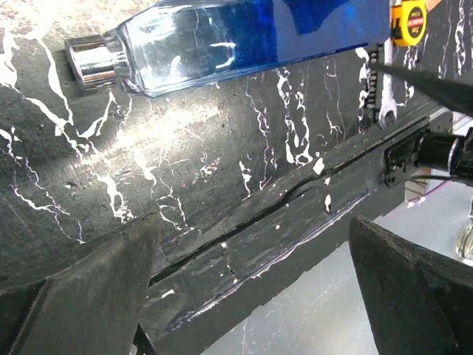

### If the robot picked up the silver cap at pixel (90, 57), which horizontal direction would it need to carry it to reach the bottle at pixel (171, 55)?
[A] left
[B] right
B

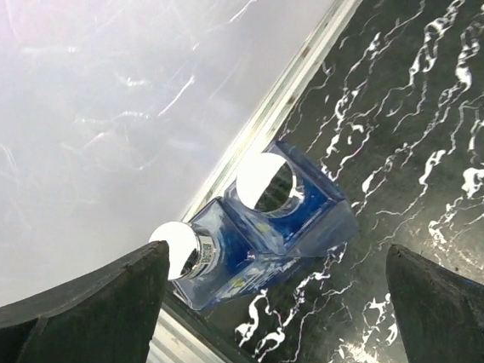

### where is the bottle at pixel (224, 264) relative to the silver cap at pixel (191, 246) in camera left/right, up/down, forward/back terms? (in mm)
right 15 mm, then down 13 mm, then forward 22 mm

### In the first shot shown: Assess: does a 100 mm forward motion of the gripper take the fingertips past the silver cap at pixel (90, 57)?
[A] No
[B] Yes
A

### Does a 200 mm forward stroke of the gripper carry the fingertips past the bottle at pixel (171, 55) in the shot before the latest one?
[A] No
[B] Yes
B

